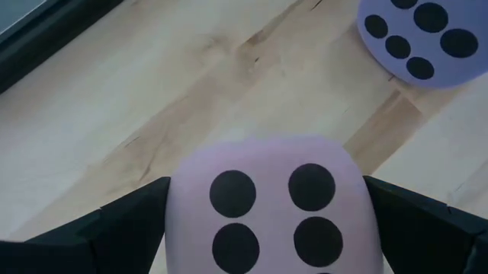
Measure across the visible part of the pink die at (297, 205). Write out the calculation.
Actual size ≈ 6.9 cm
Opposite edges: (166, 205), (371, 205)
Size in pixels = 371 - 166 = 205 px
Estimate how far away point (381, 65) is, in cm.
17.6
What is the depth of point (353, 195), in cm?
7.8
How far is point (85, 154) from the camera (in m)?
0.173
